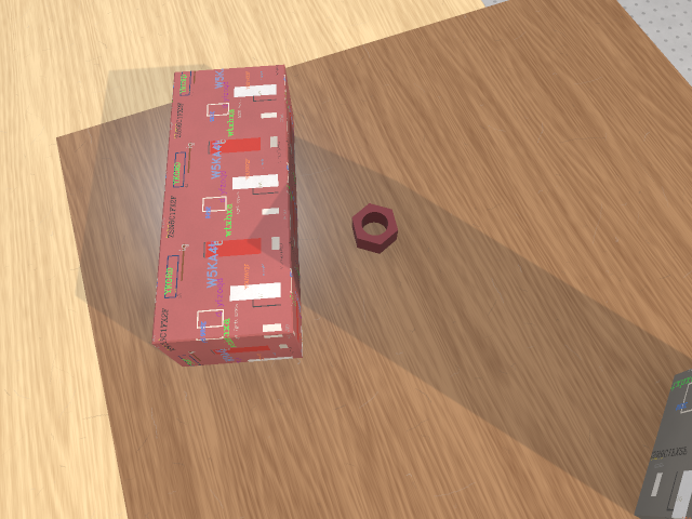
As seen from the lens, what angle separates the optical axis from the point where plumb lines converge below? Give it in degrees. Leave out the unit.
24

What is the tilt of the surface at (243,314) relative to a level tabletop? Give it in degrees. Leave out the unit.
0

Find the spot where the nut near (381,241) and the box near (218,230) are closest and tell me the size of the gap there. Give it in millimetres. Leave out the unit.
35

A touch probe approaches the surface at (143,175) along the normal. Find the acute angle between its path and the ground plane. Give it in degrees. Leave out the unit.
90

